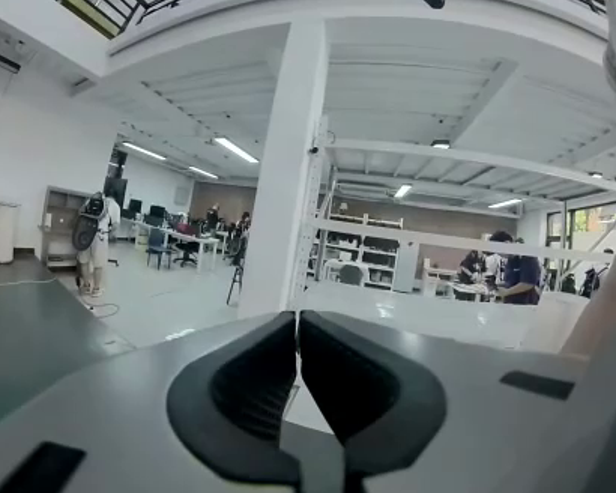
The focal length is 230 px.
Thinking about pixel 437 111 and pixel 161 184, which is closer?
pixel 437 111

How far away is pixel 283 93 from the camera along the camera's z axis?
1004 mm

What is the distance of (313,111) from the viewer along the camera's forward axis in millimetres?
1019

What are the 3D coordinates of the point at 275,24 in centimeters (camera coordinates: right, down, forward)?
(-18.7, -136.2, 99.1)

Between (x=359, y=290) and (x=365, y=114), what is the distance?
6.918ft

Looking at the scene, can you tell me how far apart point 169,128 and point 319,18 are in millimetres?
3656

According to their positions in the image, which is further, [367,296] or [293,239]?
[367,296]

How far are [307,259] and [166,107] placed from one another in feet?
10.442

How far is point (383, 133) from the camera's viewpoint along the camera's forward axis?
9.267ft

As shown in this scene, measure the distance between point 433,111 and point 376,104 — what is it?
668mm

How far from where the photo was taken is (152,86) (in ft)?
6.865

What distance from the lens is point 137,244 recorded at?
490.1 centimetres

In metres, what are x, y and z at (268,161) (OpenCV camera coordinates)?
(-0.194, -0.412, 1.041)

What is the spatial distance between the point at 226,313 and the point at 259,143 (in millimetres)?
2929

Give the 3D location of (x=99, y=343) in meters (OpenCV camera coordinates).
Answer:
(-1.587, 0.840, 1.365)

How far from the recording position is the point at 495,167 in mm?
1017

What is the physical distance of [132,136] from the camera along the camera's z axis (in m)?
3.456

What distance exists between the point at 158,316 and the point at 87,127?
313.5cm

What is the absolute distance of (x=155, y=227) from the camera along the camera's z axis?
14.241 feet

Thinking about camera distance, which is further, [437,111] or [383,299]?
[437,111]

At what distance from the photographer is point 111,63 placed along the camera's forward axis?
4.633 ft

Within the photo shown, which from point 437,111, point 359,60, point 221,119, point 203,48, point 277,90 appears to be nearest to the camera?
point 277,90

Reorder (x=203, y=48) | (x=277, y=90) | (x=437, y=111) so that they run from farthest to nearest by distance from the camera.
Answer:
(x=437, y=111), (x=203, y=48), (x=277, y=90)
